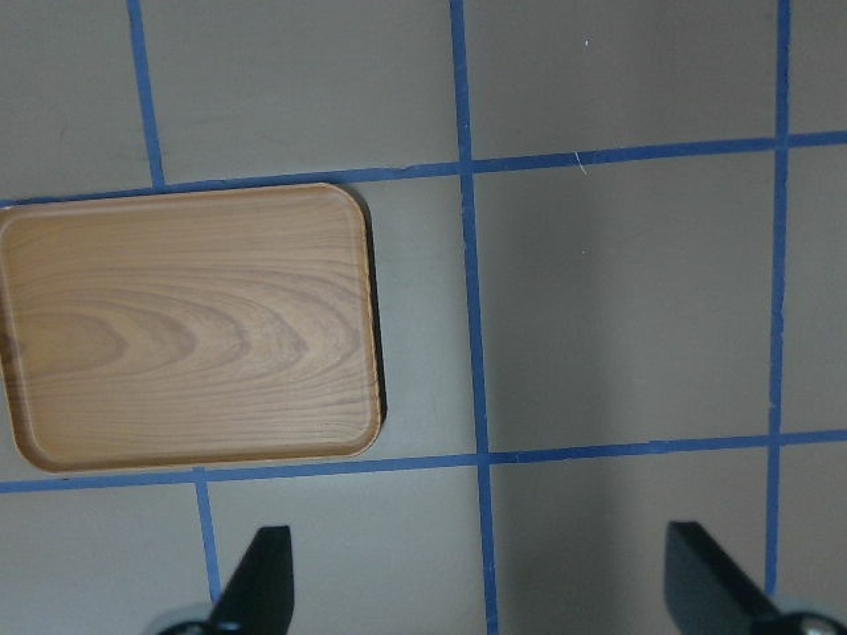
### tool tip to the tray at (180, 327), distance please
roughly 39.9 cm

